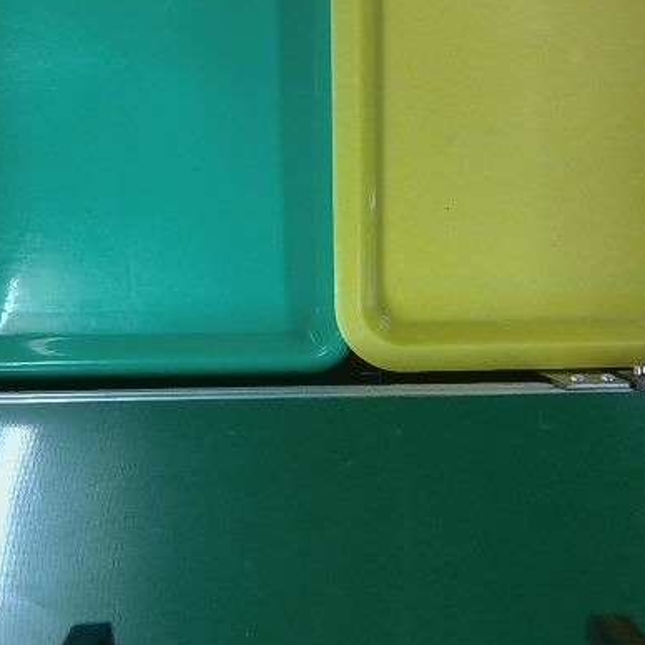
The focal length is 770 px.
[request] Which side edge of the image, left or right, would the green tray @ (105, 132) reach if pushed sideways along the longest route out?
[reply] right
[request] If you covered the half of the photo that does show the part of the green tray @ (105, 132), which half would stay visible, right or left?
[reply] right
